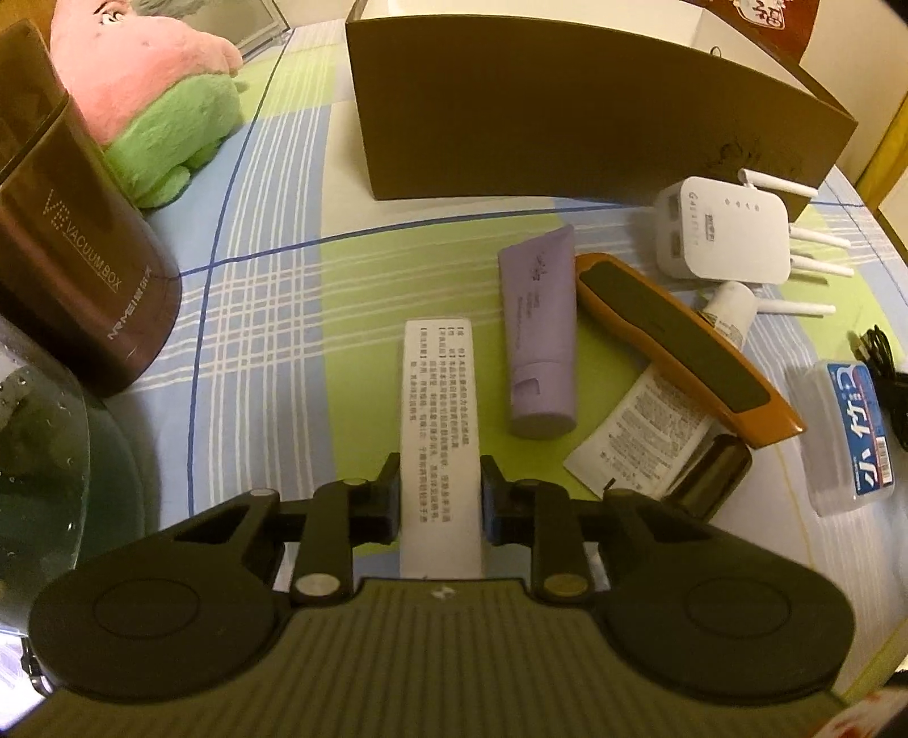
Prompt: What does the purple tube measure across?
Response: Something like 31 millimeters.

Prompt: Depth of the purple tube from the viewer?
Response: It's 201 millimeters away.

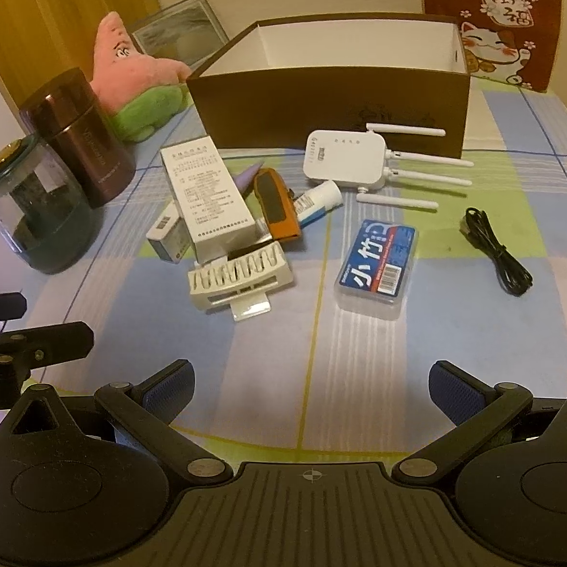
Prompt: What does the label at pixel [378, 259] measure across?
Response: Something like 49 millimeters.

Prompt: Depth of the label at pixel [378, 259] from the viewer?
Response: It's 294 millimeters away.

